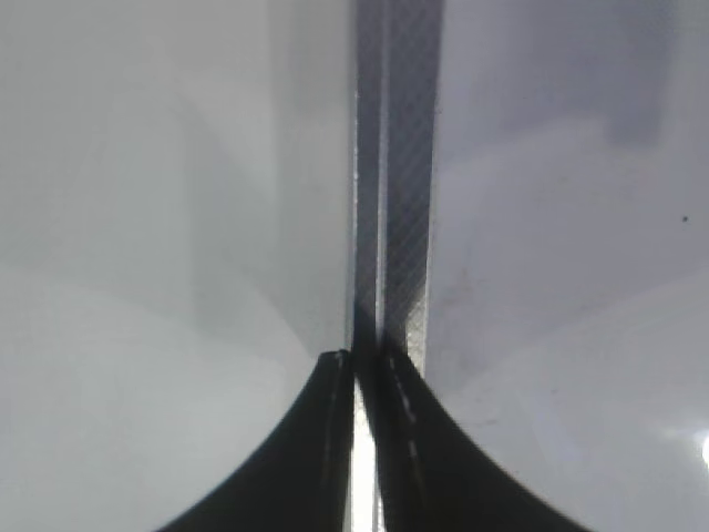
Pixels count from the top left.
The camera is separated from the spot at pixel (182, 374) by 13.7 cm.
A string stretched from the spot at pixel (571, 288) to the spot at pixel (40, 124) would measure 12.4 cm.
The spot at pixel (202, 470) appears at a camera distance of 14.5 cm.
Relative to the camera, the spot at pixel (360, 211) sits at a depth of 12.3 cm.
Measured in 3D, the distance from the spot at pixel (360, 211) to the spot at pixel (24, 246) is 7.7 cm.
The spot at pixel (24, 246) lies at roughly 12.5 cm from the camera.
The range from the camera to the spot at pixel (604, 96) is 11.4 cm.
